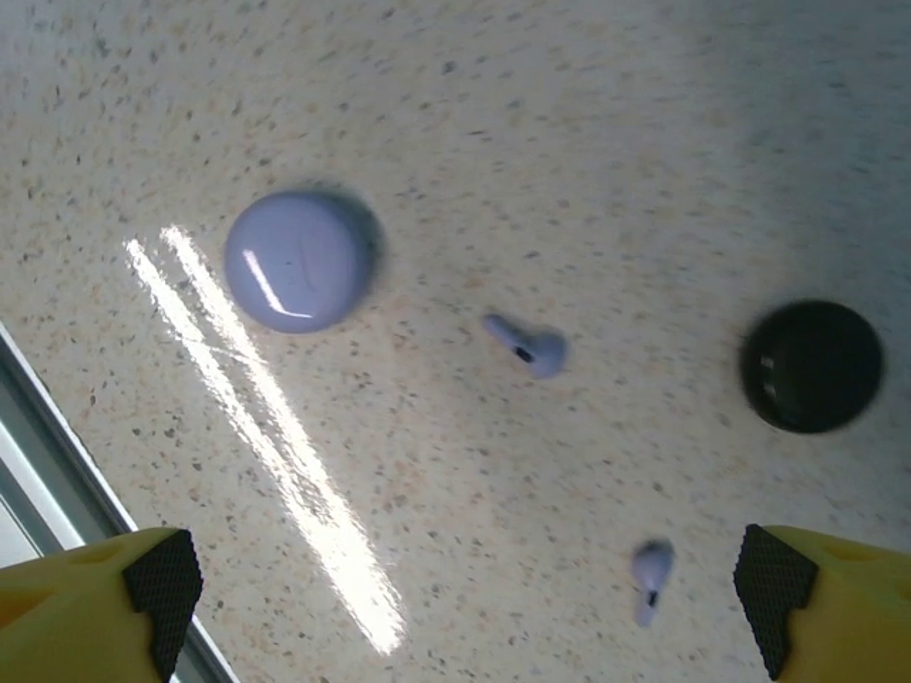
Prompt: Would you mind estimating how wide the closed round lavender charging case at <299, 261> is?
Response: Approximately 5.0 cm.

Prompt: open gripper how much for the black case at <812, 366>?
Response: 4.8 cm

